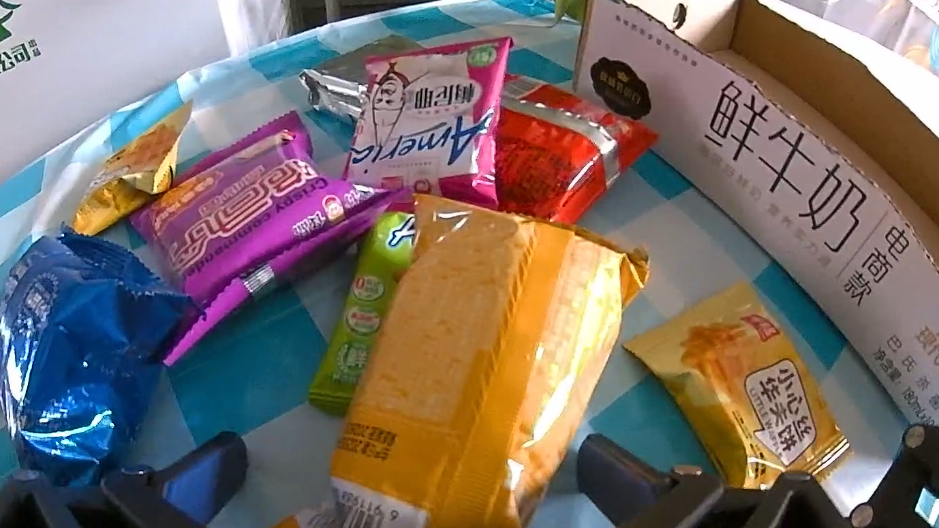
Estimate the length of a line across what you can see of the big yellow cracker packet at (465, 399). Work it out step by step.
Real size ≈ 5.0 cm
Opposite edges: (368, 361), (571, 440)
Size in pixels = √((571 − 368)² + (440 − 361)²) = 218 px
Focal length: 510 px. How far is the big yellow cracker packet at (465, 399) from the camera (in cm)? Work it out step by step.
Distance = focal length × real size / size in pixels = 510 × 5.0 / 218 = 11.7 cm
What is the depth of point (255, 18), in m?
0.365
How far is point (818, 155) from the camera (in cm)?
14.7
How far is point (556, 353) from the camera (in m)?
0.112
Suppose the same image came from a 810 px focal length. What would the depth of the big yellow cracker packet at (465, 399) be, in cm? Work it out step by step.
Distance = focal length × real size / size in pixels = 810 × 5.0 / 218 = 18.6 cm
